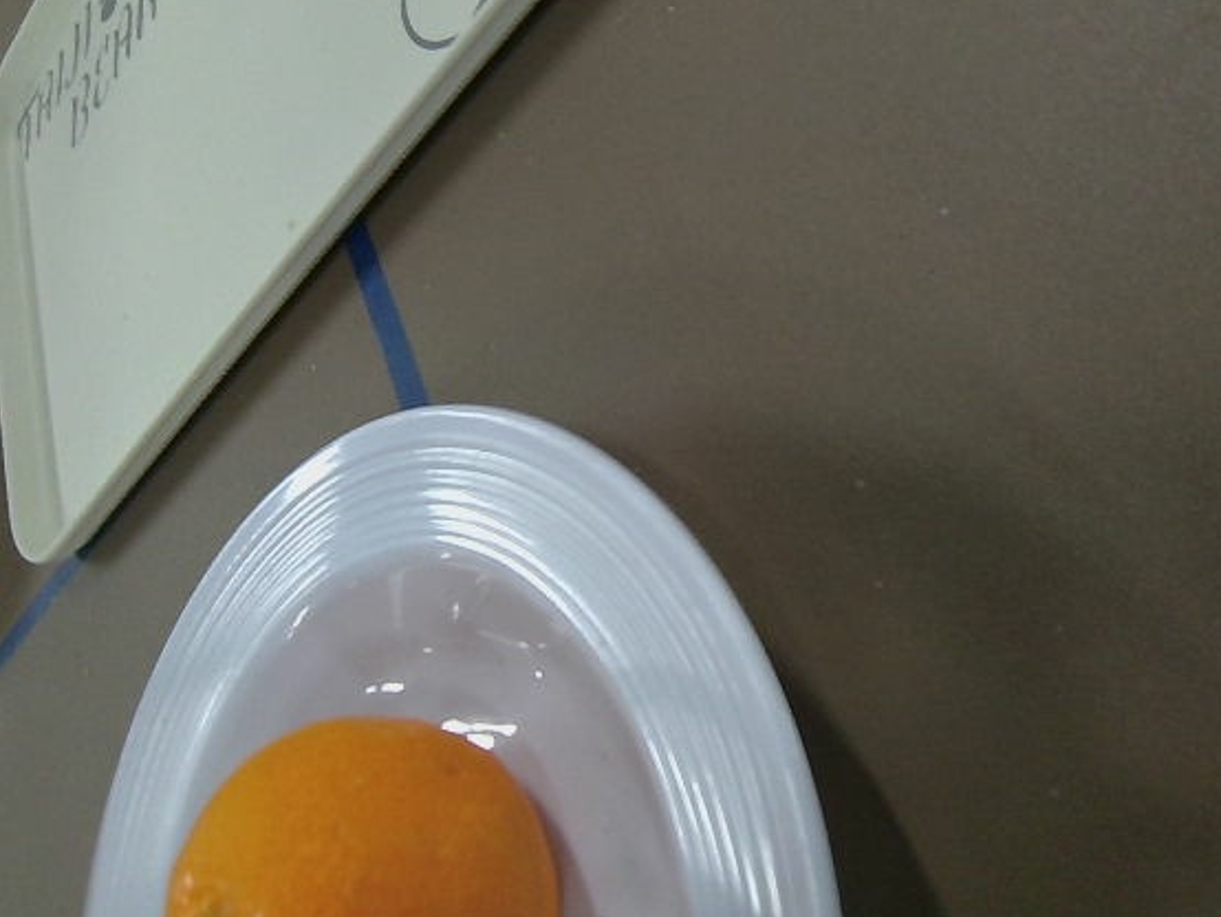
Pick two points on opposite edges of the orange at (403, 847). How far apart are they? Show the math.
True size ≈ 6.1 cm
Opposite edges: (184, 847), (547, 847)
Size in the image = 547 - 184 = 363 px
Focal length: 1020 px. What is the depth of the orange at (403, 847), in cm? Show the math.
Depth = focal length · true size / size in the image = 1020 · 6.1 / 363 = 17.1 cm
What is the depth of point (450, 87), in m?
0.26
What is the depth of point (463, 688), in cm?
20.4
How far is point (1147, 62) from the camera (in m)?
0.16
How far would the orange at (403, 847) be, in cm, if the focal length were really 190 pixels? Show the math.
Depth = focal length · true size / size in the image = 190 · 6.1 / 363 = 3.2 cm
